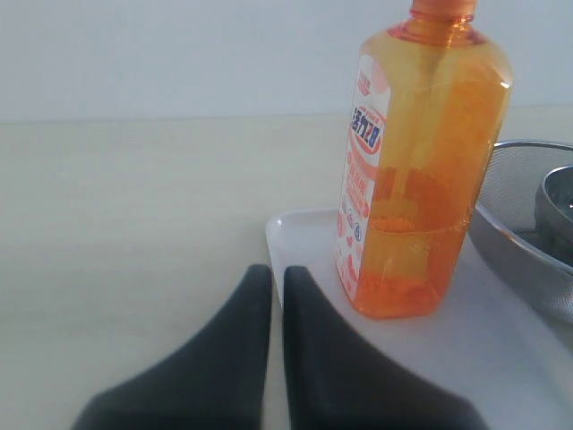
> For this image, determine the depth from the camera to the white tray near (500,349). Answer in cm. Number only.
33.2
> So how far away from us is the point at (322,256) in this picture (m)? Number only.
0.416
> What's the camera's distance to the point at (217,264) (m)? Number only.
0.404
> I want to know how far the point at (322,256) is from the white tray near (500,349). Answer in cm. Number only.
16.1
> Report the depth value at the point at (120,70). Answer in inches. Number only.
24.9
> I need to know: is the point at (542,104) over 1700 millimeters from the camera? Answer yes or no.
No.
